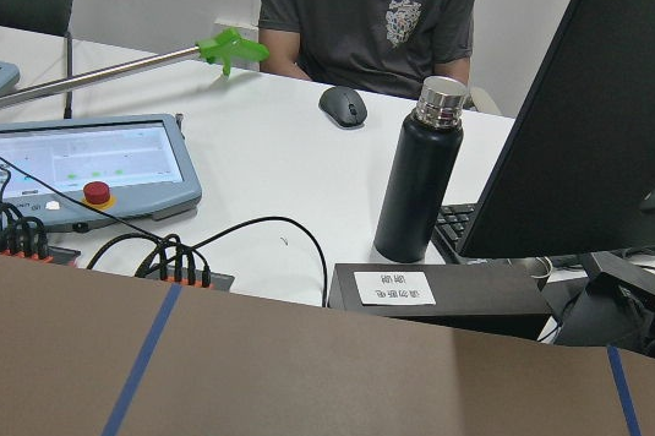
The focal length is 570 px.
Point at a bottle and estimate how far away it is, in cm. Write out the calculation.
Pixel: (414, 178)
Opposite edges: (393, 160), (449, 176)
Size in pixels = √((449 - 393)² + (176 - 160)²) = 58 px
Real size ≈ 6.8 cm
Distance = focal length × real size / size in pixels = 570 × 6.8 / 58 = 66.8 cm
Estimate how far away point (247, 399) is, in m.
0.429
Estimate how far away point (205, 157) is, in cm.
83.6
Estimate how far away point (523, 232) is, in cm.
53.3
